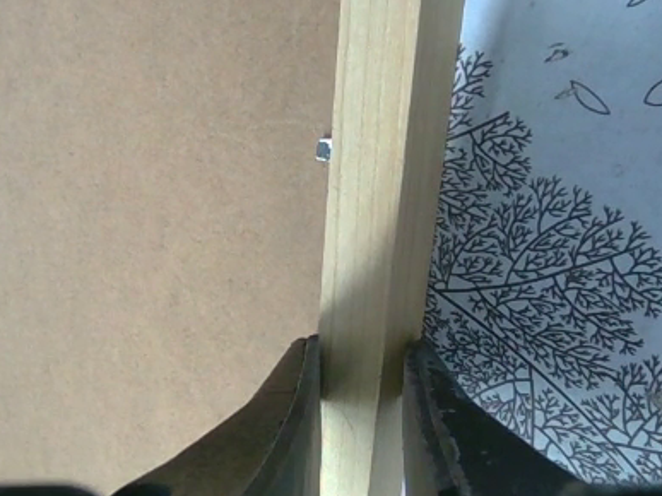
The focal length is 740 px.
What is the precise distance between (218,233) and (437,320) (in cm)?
5.3

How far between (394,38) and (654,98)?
42mm

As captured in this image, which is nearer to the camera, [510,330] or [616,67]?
[616,67]

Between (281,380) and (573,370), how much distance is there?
54mm

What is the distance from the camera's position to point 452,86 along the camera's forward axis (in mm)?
130

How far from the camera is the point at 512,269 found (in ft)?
0.44

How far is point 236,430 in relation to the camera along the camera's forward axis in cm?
9.6

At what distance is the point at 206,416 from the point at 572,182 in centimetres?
11.2

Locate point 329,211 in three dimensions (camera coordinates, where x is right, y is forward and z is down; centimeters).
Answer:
(0.0, 13.4, -0.7)

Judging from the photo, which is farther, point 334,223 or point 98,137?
point 98,137

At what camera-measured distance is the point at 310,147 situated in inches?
5.61

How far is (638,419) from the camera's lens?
0.416ft

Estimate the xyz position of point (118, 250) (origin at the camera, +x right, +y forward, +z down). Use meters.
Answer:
(-0.054, 0.191, 0.001)

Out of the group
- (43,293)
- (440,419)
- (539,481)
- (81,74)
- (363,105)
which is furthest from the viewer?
(43,293)

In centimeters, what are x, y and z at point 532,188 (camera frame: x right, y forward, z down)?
(3.5, 12.7, -1.0)

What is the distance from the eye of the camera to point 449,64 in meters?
0.13

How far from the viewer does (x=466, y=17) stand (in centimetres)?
12.6

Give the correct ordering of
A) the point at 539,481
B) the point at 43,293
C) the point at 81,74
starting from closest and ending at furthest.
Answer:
1. the point at 539,481
2. the point at 81,74
3. the point at 43,293

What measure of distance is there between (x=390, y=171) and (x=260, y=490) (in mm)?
67

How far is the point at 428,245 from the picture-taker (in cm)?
13.8

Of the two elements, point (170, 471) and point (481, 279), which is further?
point (481, 279)

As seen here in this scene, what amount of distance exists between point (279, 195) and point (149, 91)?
0.136 feet

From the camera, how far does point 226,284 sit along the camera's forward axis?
0.17m
